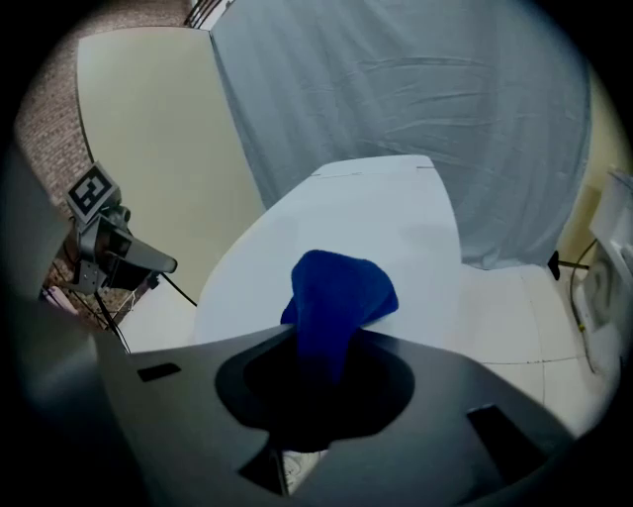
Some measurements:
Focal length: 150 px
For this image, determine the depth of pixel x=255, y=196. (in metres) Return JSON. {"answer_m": 0.995}
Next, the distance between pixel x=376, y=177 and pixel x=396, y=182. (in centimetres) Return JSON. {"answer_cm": 6.2}
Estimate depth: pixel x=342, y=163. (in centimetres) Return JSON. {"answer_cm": 51.9}
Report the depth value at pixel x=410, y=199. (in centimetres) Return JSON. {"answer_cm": 24.5}
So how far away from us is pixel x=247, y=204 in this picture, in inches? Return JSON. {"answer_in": 37.2}
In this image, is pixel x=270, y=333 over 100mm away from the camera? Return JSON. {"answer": false}
